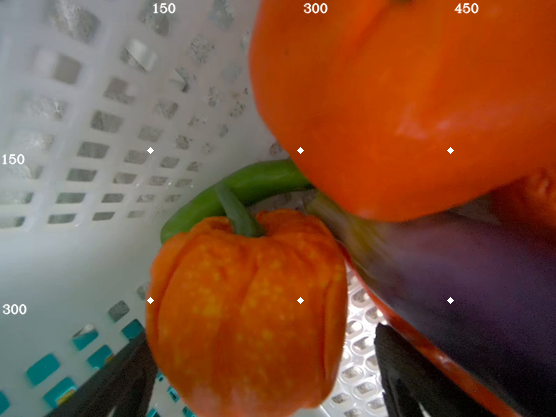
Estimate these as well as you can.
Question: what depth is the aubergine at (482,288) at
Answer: 6.3 centimeters or so.

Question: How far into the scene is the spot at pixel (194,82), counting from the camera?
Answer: Depth: 7.1 centimeters.

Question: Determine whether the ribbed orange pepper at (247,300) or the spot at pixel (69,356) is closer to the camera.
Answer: I'd say the ribbed orange pepper at (247,300).

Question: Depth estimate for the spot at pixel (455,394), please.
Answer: The camera is 6.5 centimeters from the spot at pixel (455,394).

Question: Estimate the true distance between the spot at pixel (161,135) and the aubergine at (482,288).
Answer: Straight line: 10.3 centimeters.

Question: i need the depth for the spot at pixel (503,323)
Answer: Roughly 6.0 centimeters from the viewpoint.

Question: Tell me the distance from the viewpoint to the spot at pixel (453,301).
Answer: 6.6 centimeters from the camera.

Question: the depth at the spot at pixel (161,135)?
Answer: The depth is 7.8 centimeters.

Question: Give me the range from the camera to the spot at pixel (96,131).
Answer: The depth is 6.3 centimeters.

